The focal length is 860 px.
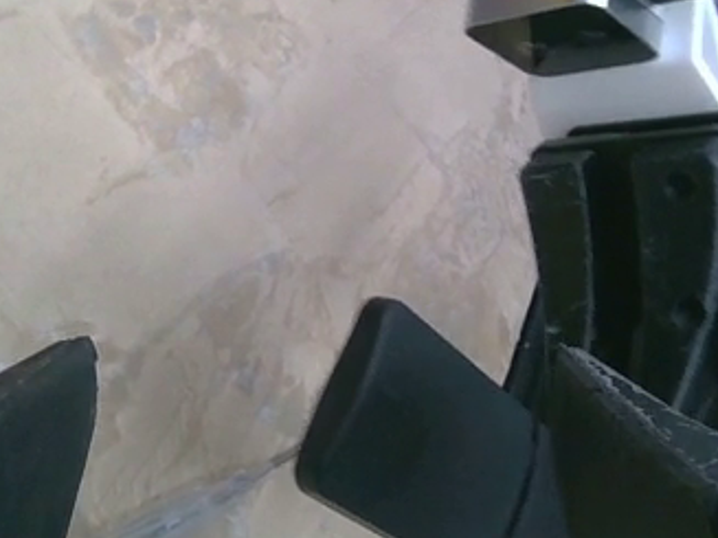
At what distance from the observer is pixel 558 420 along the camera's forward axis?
14.1 cm

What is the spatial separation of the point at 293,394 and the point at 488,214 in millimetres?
223

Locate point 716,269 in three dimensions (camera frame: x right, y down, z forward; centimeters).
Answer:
(9.0, 0.0, 21.3)

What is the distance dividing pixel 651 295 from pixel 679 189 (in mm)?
28

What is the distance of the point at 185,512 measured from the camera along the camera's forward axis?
322 millimetres

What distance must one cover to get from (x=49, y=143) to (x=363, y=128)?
198 mm

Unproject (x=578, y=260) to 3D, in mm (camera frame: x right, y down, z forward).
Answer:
(61, -3, 238)

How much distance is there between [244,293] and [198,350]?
0.039m

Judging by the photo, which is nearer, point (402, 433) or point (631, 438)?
point (631, 438)

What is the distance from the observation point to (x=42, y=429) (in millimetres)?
125

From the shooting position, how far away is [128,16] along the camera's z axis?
1.245ft

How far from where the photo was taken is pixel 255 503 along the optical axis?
34.6 centimetres

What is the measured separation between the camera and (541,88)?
257 mm

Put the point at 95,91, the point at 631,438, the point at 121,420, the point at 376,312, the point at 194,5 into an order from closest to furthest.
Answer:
the point at 631,438
the point at 376,312
the point at 121,420
the point at 95,91
the point at 194,5

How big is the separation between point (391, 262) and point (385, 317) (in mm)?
305

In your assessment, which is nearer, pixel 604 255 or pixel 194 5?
pixel 604 255

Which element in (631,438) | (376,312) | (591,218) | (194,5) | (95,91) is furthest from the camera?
(194,5)

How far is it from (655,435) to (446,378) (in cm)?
6.8

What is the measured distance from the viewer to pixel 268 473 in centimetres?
35.4

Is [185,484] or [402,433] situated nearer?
[402,433]

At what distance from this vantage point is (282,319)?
1.274 ft

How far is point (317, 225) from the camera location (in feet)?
1.399

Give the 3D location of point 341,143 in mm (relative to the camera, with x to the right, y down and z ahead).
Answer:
(-10, -68, 462)
